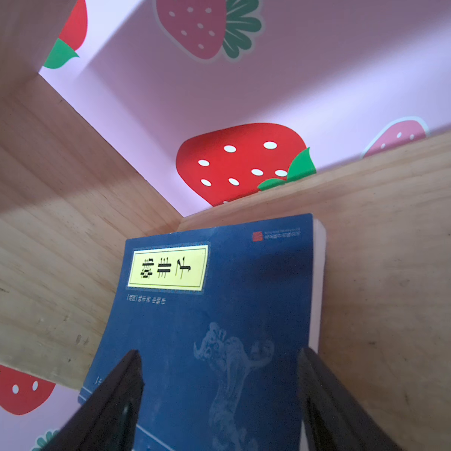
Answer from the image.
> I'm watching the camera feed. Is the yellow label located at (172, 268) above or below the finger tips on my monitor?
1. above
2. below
1.
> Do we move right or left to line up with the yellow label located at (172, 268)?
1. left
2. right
1.
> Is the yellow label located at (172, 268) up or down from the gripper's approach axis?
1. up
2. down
2.
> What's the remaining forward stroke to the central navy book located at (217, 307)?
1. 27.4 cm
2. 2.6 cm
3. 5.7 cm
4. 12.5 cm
3.
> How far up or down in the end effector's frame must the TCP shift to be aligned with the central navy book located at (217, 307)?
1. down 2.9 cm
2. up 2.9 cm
1.
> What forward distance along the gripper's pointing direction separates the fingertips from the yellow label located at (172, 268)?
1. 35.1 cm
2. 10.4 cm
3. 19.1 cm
2.
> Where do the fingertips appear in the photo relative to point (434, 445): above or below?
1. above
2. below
1.
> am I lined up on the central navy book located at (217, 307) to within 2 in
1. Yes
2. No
1.
